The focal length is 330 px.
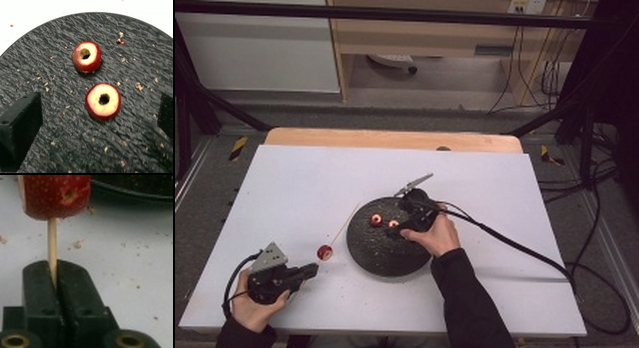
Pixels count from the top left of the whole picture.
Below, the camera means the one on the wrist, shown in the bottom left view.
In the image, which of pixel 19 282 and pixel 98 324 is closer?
pixel 98 324

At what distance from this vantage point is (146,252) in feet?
0.605

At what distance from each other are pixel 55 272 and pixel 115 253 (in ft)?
0.265

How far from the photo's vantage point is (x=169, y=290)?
17.3 centimetres

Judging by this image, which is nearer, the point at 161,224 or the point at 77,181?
the point at 77,181

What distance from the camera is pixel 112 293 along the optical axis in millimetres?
160

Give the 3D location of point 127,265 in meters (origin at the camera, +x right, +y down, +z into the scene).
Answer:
(0.020, 0.002, 0.174)

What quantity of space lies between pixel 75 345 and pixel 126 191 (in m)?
0.112

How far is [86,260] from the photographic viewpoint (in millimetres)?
167

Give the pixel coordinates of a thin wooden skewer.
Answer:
[49,243]

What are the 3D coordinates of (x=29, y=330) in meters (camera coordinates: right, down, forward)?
(-0.013, 0.016, 0.077)

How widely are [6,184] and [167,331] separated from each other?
11.2 centimetres

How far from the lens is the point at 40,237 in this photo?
0.167 meters

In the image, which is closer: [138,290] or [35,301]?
[35,301]

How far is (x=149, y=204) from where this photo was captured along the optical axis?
0.211 meters

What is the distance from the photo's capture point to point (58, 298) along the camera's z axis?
0.093 meters

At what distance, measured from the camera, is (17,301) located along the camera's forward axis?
0.140 metres
